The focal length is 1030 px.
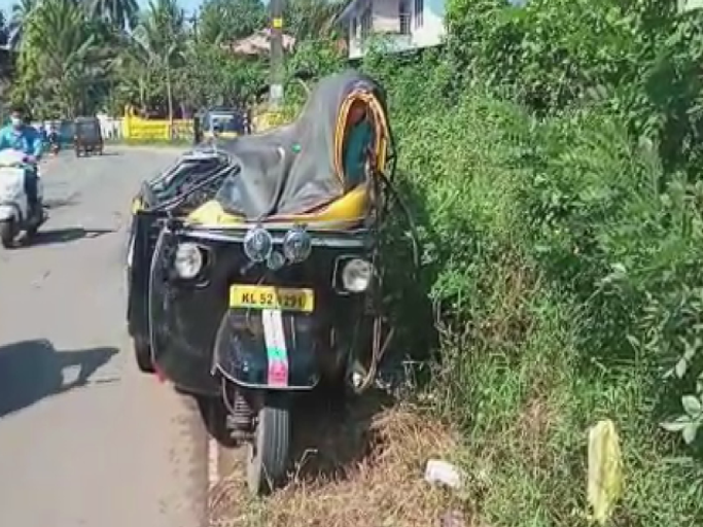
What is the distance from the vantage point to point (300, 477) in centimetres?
502

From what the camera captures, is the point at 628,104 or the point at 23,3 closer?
the point at 628,104

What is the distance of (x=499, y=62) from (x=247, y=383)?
111 inches

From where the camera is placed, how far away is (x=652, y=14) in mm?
3598

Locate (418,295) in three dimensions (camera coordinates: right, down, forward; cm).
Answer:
(35, 17, 547)

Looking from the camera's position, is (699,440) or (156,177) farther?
(156,177)

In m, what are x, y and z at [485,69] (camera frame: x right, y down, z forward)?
(0.92, -1.34, 7.13)

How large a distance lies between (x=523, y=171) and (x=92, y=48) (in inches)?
2692

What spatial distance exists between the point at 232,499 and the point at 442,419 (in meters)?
1.08

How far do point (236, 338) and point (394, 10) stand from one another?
3683cm

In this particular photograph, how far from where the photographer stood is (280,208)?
5102 mm

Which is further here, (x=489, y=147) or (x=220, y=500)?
(x=489, y=147)

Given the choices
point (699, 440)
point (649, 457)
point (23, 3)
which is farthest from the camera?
point (23, 3)

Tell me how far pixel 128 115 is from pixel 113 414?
58.7 meters

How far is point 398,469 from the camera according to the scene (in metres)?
4.83

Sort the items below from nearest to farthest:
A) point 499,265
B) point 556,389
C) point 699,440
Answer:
point 699,440, point 556,389, point 499,265

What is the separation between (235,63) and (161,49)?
668 centimetres

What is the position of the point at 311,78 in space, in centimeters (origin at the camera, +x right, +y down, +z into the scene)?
(-48, -222, 1245)

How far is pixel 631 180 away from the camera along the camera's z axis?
3.62 meters

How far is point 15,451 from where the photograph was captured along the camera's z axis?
19.1ft

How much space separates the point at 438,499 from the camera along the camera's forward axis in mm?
4476

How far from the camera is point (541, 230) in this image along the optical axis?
14.6 feet

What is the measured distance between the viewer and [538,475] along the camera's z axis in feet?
13.2
